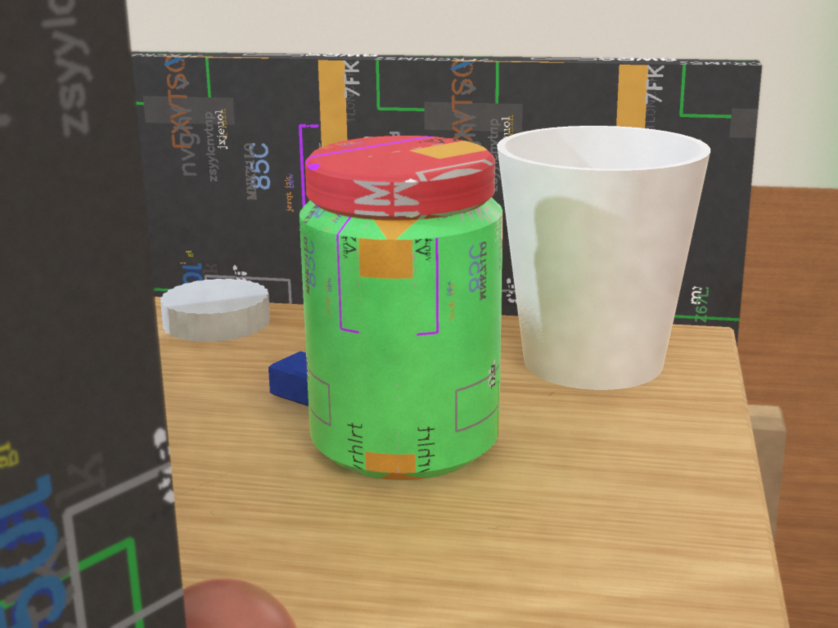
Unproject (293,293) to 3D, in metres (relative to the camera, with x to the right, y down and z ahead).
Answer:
(-0.072, -0.012, 0.664)

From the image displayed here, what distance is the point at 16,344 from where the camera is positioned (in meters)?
0.199

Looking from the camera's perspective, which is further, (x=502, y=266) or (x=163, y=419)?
(x=502, y=266)

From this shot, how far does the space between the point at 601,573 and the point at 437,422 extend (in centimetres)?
7.8

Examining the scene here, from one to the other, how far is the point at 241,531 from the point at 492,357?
10.3cm

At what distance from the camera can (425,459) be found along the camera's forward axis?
397mm

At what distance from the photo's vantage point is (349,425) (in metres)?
0.398

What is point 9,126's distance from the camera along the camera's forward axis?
18.9 cm

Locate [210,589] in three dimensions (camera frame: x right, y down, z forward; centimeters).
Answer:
(-4.9, 6.5, 27.4)

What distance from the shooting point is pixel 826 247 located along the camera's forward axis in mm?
3767

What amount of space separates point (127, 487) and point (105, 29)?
86 millimetres

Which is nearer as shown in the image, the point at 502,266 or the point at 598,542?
the point at 598,542

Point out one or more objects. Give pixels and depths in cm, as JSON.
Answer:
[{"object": "cup", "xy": [599, 247], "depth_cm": 44.6}]

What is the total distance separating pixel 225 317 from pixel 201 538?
0.173 m

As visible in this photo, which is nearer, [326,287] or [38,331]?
[38,331]

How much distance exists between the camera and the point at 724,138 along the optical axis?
59.0cm

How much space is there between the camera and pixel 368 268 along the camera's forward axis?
374mm

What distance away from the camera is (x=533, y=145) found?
1.643 ft
